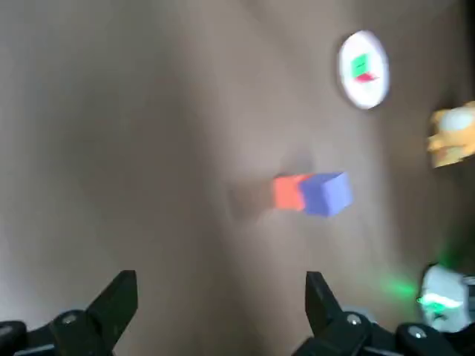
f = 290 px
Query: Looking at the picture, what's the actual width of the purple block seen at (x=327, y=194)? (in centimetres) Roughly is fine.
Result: Maybe 9 cm.
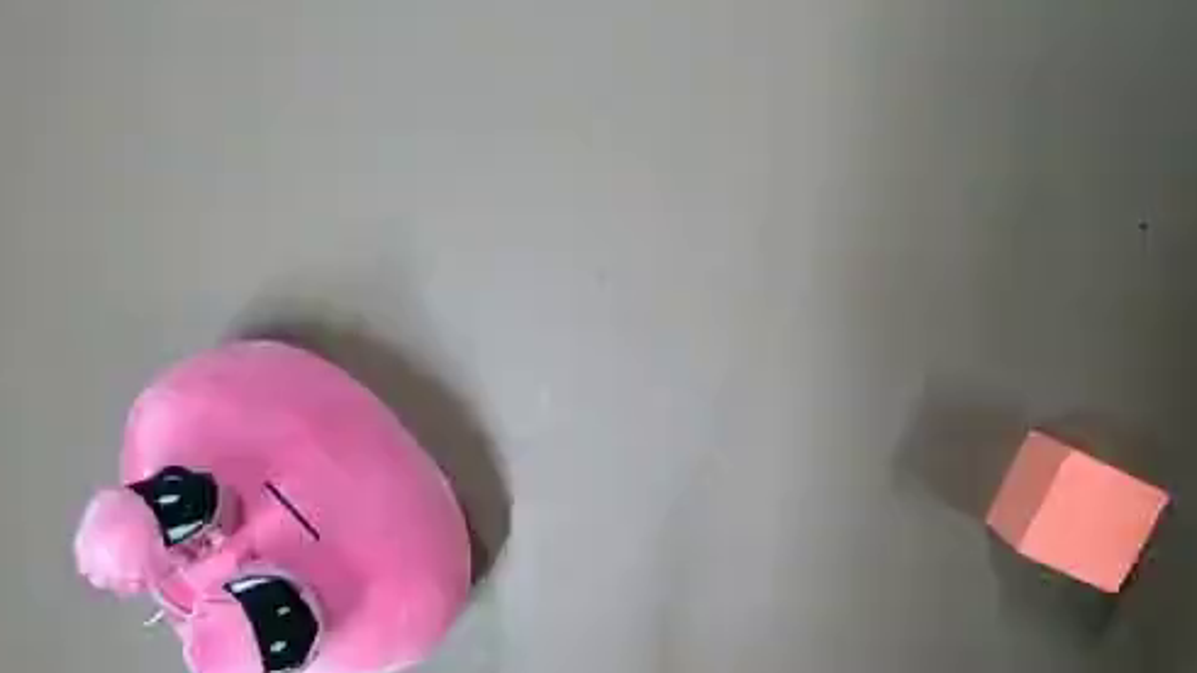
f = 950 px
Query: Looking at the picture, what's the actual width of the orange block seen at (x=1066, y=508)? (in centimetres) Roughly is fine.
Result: Maybe 8 cm.
